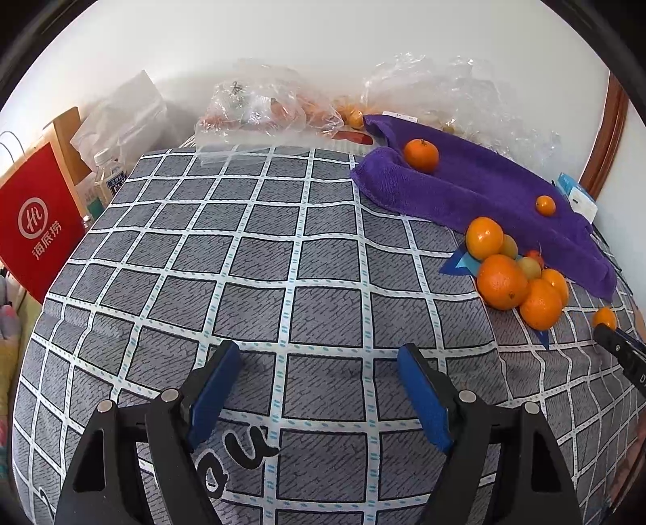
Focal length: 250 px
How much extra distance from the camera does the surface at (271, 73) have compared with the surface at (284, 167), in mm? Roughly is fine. 122 mm.
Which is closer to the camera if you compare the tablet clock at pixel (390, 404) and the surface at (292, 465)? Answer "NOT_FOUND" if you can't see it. NOT_FOUND
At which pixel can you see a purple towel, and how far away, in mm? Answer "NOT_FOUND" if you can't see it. (485, 190), 246 mm
